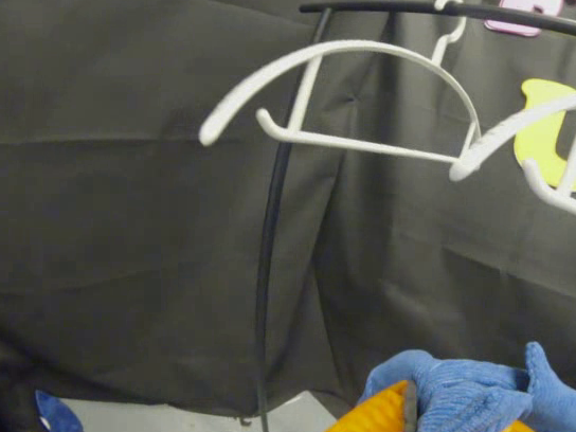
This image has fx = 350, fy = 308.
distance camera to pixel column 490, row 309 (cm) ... 70.0
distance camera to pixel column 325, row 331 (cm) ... 111.4
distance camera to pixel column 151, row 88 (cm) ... 68.1
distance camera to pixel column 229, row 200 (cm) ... 89.3
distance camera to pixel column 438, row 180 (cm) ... 82.4
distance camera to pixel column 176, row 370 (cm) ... 95.5
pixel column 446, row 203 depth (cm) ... 80.5
